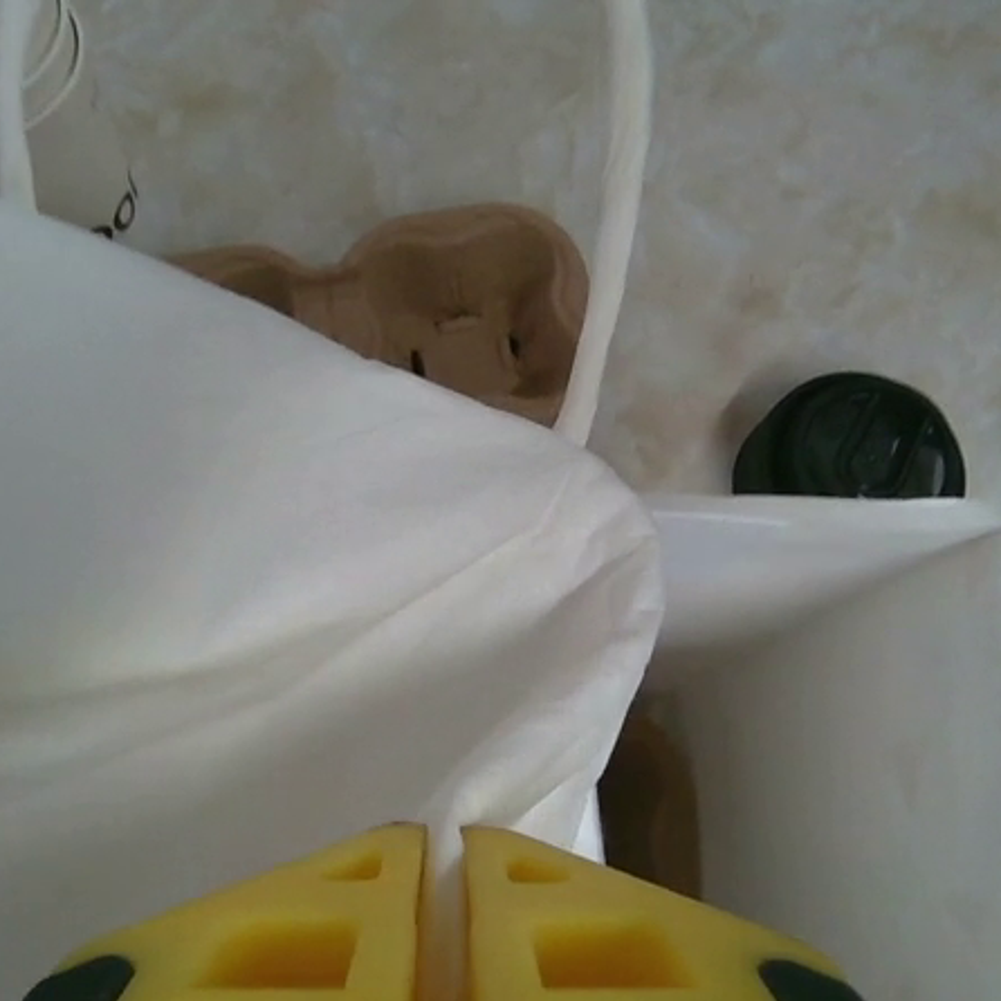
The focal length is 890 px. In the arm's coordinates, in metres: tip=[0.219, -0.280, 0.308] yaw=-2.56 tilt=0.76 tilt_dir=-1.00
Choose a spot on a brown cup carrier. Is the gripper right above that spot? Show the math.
Brown cup carrier: at (465, 297)
Where the gripper would land: (436, 838)
Gap right in the image ≈ 0.010 m
Gap up in the image ≈ 0.230 m
Image right, in the arm's axes = (cos(yaw), sin(yaw)) = (cos(-2.56), sin(-2.56)) = (-0.836, -0.549)
Image up, in the arm's axes = (-sin(yaw), cos(yaw)) = (0.549, -0.836)
Move = gap right * image right + gap up * image up = 0.010 * (-0.836, -0.549) + 0.230 * (0.549, -0.836) = (0.118, -0.198) m
Target = tip + move = (0.219, -0.280) + (0.118, -0.198) = (0.337, -0.478) m
Length of the move = sqrt(0.118^2 + (-0.198)^2) = 0.230 m
Lined up (within 0.02 m)? 0.230 >= 0.02, so no
